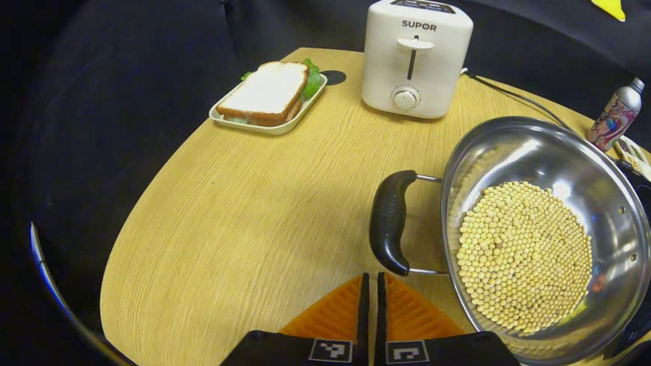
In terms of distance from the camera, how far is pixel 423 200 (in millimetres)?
219

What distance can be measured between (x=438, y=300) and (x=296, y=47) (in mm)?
664

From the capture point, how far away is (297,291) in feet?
0.591

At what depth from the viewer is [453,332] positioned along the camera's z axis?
0.071 meters

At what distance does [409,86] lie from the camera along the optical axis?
246 millimetres

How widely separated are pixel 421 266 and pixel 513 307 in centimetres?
10.0

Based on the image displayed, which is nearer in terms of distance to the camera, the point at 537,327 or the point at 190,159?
the point at 537,327

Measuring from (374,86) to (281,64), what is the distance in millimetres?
158

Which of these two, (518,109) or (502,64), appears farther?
(502,64)

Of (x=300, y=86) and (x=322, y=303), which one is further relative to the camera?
(x=300, y=86)

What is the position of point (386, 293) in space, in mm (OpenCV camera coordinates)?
(30, 69, 117)

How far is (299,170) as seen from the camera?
0.840 ft

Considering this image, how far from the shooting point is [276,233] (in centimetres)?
21.5

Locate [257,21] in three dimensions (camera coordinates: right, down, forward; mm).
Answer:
(-217, -473, 487)

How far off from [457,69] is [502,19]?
350 millimetres

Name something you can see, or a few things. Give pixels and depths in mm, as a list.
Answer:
- white toaster (417, 57): 213 mm
- tray (276, 129): 277 mm
- steel pot (550, 233): 163 mm
- wooden table (233, 233): 219 mm

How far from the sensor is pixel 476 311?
14.2 centimetres

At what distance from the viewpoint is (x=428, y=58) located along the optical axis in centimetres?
20.9
